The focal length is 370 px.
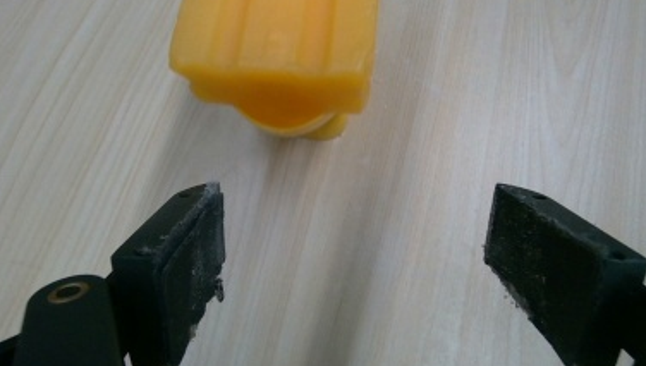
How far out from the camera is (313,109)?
0.440 feet

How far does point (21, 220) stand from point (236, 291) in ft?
0.420

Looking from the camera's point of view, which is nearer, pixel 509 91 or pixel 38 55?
pixel 509 91

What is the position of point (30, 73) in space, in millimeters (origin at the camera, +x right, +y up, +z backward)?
(-184, 69, -232)

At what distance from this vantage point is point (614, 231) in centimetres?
18.5

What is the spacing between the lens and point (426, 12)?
230mm

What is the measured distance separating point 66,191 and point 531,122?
26.1 cm

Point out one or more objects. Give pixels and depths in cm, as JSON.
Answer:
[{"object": "orange toy", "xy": [277, 42], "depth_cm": 12.3}]

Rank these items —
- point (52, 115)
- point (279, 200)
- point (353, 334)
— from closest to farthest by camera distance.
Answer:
1. point (353, 334)
2. point (279, 200)
3. point (52, 115)

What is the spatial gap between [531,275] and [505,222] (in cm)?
1.4

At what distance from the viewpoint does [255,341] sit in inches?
7.04

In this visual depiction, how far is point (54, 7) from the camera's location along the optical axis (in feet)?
0.808

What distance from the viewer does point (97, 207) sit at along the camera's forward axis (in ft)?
0.668

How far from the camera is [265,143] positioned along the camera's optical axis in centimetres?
20.9

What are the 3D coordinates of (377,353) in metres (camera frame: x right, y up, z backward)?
(0.026, -0.080, -0.175)

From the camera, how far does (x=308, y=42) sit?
0.122 meters

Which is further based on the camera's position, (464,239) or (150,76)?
(150,76)

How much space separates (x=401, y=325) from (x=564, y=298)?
0.378 feet
